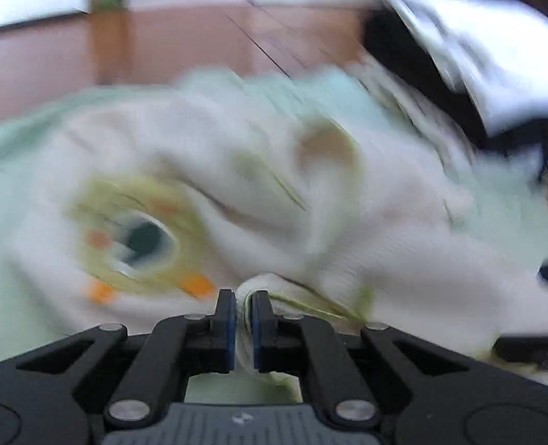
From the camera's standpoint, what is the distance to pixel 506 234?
1.261 ft

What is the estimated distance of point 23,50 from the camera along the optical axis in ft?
2.871

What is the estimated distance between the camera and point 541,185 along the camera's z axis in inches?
17.89

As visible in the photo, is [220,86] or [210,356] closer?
[210,356]

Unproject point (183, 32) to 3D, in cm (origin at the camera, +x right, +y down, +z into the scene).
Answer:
(-23.9, -51.9, 93.3)

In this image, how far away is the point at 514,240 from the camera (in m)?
0.380

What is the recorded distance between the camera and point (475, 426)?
57mm

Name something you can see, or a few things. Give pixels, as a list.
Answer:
- cream cardigan [364, 220]

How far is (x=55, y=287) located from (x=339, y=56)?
0.788 metres

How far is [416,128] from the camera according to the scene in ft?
1.572

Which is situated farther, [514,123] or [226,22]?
[226,22]

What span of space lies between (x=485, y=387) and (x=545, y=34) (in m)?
0.604

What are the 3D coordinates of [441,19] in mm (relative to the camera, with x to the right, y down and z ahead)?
(235, -275, 438)

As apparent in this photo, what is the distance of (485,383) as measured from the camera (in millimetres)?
68

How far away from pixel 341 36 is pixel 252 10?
399 millimetres

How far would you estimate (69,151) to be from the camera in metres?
0.391

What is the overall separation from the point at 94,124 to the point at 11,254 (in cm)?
20.6

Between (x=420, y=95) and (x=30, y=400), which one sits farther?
(x=420, y=95)
